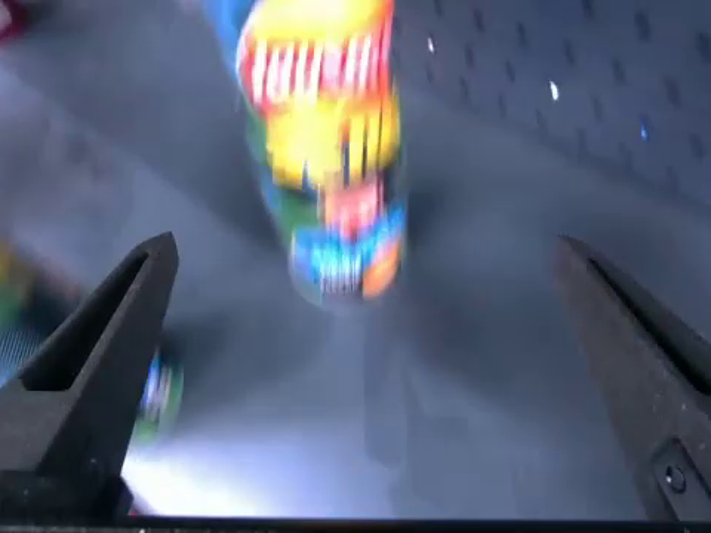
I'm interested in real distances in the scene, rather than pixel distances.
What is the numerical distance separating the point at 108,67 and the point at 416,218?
0.819ft

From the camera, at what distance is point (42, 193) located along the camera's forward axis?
288 mm

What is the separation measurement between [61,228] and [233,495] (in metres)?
0.184

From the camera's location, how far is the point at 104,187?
287 mm

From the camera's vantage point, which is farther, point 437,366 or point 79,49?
point 79,49

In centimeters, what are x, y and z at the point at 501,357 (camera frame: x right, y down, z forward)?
(6.6, 4.2, 22.7)

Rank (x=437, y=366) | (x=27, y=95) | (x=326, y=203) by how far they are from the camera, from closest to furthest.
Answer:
(x=326, y=203)
(x=437, y=366)
(x=27, y=95)

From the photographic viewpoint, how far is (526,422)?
8.40 inches

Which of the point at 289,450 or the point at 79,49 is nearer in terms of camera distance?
the point at 289,450

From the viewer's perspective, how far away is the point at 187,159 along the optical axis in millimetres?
292

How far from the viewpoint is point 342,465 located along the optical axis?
208 millimetres

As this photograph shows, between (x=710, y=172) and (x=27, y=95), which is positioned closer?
(x=710, y=172)

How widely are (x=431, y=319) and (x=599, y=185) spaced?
0.393 ft

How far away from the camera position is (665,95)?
0.234 m

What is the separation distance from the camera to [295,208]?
0.585ft

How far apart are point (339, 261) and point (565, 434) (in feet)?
0.392

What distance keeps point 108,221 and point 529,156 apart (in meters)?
0.243

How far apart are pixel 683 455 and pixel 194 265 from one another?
0.749 ft

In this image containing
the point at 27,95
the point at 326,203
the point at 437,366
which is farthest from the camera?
the point at 27,95

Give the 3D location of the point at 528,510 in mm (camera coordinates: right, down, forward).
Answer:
(68, 97, 198)

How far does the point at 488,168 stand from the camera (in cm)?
27.4

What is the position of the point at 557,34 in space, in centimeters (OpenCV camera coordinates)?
(9.7, -11.2, 24.2)

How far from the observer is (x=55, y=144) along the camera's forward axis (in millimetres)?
305
